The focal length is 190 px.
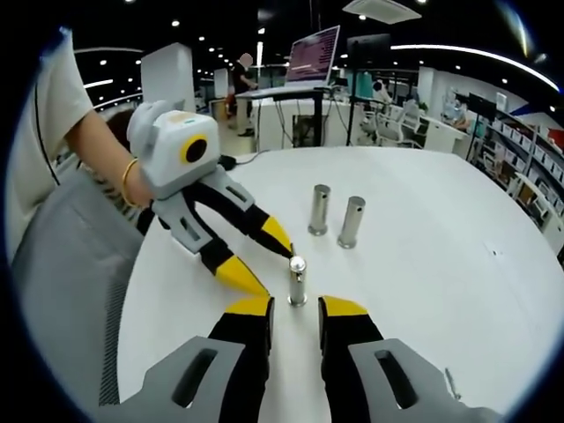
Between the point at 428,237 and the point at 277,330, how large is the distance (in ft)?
0.813

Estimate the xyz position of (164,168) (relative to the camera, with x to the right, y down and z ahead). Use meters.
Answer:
(-0.098, -0.036, 0.118)

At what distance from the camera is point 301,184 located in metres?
0.343

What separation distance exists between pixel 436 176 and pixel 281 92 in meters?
0.496

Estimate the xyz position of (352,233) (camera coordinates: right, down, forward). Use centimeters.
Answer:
(7.3, 2.1, 21.0)

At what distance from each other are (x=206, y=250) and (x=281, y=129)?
1.852 meters

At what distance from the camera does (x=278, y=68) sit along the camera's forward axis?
4087 millimetres

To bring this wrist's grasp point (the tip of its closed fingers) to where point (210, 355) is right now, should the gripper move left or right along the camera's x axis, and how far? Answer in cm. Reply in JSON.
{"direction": "left", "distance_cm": 3.5}

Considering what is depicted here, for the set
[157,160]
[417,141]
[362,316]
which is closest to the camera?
[362,316]

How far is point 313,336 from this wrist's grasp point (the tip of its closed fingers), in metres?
0.051

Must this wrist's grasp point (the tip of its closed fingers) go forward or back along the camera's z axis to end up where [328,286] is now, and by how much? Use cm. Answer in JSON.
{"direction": "forward", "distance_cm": 5.6}

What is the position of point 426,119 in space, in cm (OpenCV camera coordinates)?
(251.0, -178.7, 244.7)

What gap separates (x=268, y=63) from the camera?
408.3 cm

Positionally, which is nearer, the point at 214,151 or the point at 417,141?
the point at 214,151

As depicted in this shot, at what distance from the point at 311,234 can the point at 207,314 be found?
15.8cm

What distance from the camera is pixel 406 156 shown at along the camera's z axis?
1.638 feet

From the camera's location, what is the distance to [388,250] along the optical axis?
0.706ft

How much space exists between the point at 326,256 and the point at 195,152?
176 millimetres

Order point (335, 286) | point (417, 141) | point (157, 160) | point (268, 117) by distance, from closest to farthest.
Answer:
point (157, 160) < point (335, 286) < point (268, 117) < point (417, 141)

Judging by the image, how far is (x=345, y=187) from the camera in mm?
334

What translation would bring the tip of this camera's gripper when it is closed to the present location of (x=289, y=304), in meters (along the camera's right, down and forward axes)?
(-0.005, 0.025, 0.042)

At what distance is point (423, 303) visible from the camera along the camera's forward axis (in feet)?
0.496

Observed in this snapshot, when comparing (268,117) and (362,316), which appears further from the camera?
(268,117)

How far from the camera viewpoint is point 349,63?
1.271 m

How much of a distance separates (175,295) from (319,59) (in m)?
0.723

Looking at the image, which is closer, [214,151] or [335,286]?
[214,151]

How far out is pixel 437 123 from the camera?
2.164m
